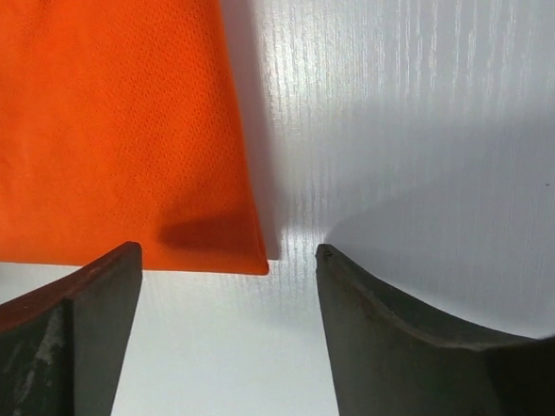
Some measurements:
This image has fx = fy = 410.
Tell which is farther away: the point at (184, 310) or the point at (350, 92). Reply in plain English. Of the point at (184, 310) and the point at (350, 92), the one with the larger depth is the point at (184, 310).
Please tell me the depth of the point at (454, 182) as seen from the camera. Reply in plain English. The camera's distance to the point at (454, 182) comes out to 13.0 cm.
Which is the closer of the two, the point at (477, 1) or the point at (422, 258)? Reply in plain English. Looking at the point at (477, 1) and the point at (422, 258), the camera sits closer to the point at (477, 1).
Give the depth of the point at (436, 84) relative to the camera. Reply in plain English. As far as I can tell, the point at (436, 84) is 12.3 cm from the camera.
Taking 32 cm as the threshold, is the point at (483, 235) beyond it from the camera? no
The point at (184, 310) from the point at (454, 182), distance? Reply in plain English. The point at (184, 310) and the point at (454, 182) sit about 12.9 cm from each other.
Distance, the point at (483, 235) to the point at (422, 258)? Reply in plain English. The estimated distance from the point at (422, 258) to the point at (483, 235) is 2.0 cm.
